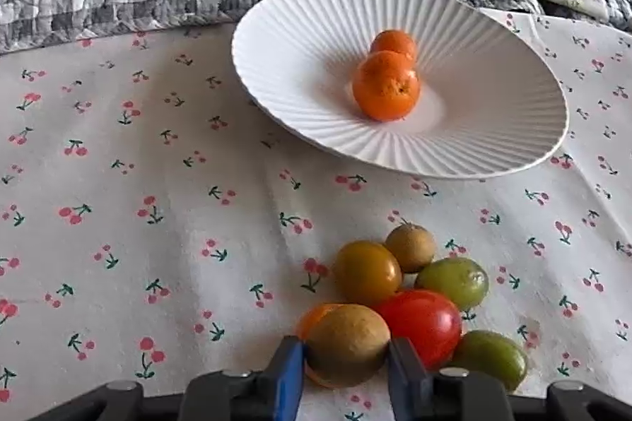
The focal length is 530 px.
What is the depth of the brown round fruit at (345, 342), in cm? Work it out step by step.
Physical span: about 2.2 cm
Edges: (329, 313), (366, 379)
Span in the image = sqrt((366 - 329)^2 + (379 - 313)^2) = 76 px
Distance from the camera = focal length * physical span / span in the image = 530 * 2.2 / 76 = 15.3 cm
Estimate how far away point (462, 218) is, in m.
0.294
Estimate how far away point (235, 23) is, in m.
0.368
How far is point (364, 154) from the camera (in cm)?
26.0
